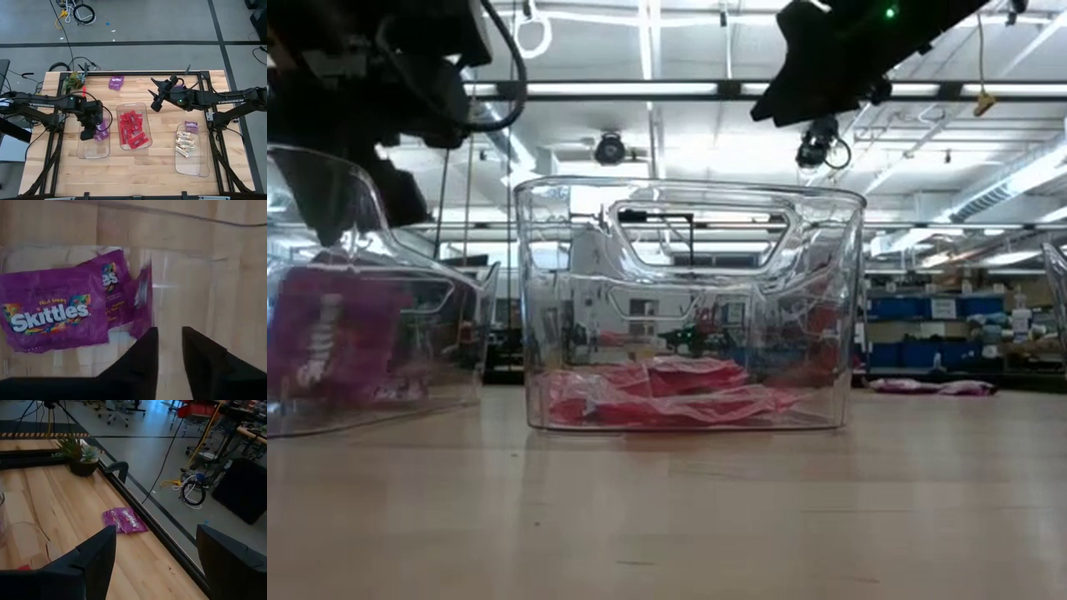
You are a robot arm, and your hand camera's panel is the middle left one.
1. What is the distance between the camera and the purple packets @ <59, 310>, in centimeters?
Depth: 15.8cm.
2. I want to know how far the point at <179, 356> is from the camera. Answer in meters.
0.230m, roughly.
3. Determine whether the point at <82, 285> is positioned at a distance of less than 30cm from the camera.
Yes
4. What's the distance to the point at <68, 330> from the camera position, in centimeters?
16.4cm, roughly.
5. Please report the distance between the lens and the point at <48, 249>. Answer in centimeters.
18.0cm or so.
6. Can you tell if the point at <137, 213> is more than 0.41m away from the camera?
No
